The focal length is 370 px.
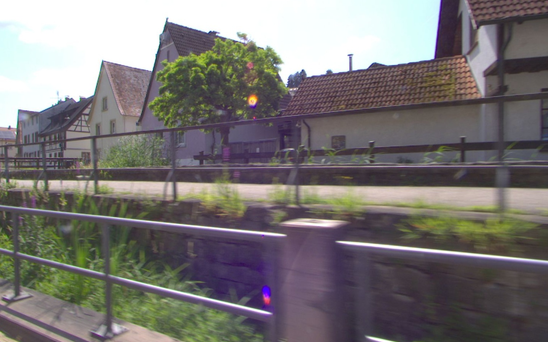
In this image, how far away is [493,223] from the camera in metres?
3.01

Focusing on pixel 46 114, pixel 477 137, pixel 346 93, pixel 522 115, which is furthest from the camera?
pixel 46 114

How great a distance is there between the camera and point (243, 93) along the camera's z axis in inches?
600

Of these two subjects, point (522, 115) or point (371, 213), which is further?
point (522, 115)

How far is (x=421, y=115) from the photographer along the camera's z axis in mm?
12819

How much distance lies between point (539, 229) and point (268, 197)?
114 inches

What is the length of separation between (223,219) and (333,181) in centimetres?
301

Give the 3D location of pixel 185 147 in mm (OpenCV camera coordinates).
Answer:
(-5852, -1495, 24404)

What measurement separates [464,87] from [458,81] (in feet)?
1.70

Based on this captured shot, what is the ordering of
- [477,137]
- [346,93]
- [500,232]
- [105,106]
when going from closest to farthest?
[500,232], [477,137], [346,93], [105,106]

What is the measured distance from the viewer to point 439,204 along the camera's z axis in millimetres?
3599

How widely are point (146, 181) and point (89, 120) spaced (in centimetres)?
3935

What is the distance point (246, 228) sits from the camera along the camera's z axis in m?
4.34

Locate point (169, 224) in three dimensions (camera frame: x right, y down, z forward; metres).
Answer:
(-1.44, 0.70, 5.08)

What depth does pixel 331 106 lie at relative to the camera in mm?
13846

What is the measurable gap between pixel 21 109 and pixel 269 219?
273ft

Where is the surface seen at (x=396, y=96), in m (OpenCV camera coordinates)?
(4.17, -2.44, 13.04)

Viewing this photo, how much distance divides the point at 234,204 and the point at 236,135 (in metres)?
20.3

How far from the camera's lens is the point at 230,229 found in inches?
175

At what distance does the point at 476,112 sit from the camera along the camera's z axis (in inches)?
477

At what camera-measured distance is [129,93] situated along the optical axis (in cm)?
3979

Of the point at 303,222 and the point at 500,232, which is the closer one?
the point at 500,232

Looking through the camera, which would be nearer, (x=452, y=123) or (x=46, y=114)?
(x=452, y=123)
